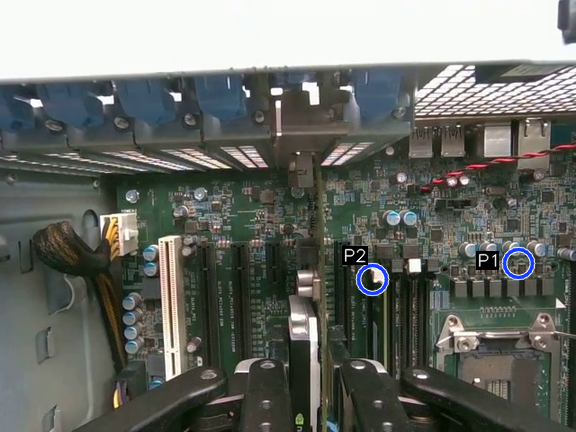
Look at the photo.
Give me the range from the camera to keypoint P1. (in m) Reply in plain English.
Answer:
Close to 0.213 meters.
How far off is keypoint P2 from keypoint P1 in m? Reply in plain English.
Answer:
Just about 0.093 meters.
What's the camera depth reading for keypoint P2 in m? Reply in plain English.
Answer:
Close to 0.204 meters.
